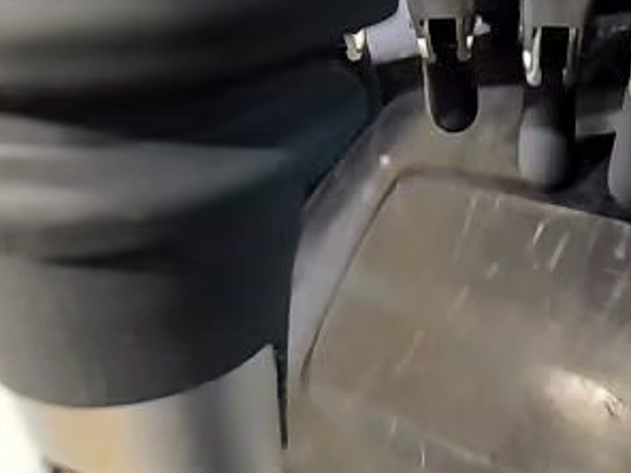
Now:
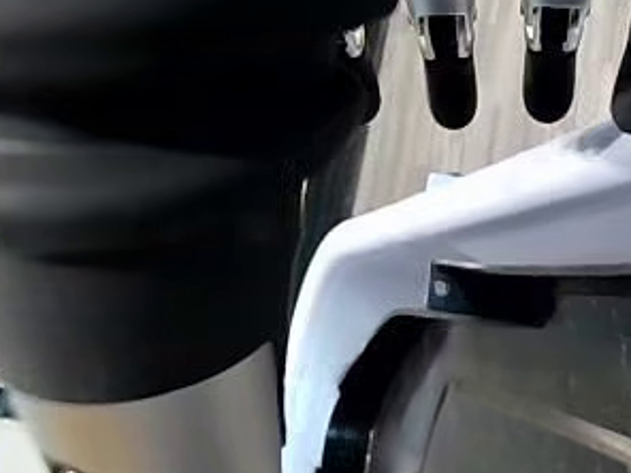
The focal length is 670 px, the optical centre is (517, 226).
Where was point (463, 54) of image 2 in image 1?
on the gripper
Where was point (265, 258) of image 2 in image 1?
on the gripper
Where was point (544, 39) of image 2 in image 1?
on the gripper
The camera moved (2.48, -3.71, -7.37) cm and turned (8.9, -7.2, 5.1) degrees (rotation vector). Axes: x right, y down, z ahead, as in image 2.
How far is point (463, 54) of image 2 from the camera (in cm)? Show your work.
Match in image 1: it moves with the camera, so can't triangulate
Depth by eye ≈ 16.0 cm
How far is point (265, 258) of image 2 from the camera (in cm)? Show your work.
Match in image 1: it moves with the camera, so can't triangulate
Depth by eye ≈ 6.7 cm
